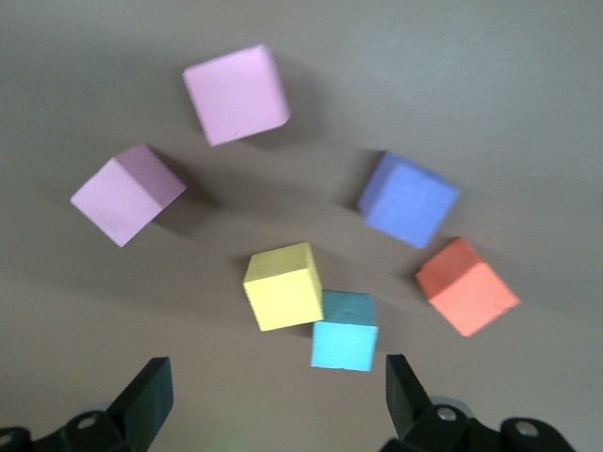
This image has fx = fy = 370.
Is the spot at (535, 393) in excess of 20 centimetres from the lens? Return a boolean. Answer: true
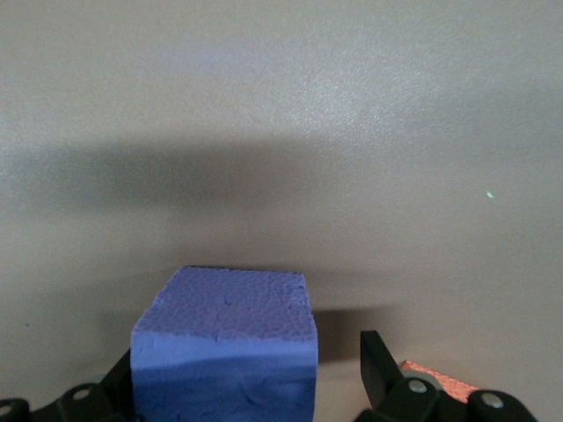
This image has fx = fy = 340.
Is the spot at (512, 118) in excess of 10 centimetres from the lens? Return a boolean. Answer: true
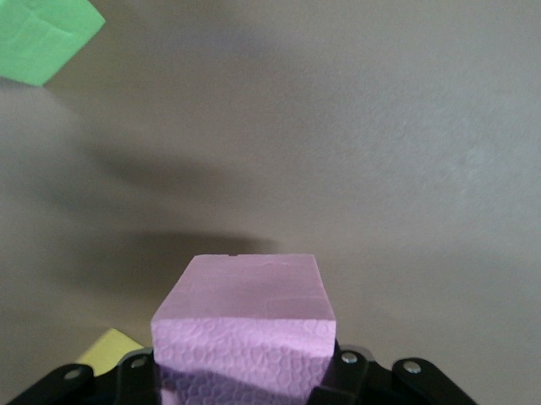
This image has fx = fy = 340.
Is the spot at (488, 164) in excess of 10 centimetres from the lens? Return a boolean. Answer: true
